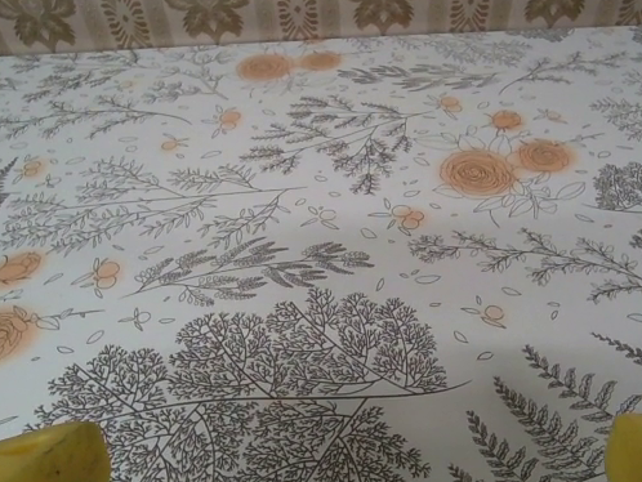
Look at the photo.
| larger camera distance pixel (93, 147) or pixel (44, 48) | pixel (44, 48) |
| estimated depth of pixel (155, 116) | 331 mm |
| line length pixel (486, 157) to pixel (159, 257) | 181 mm |
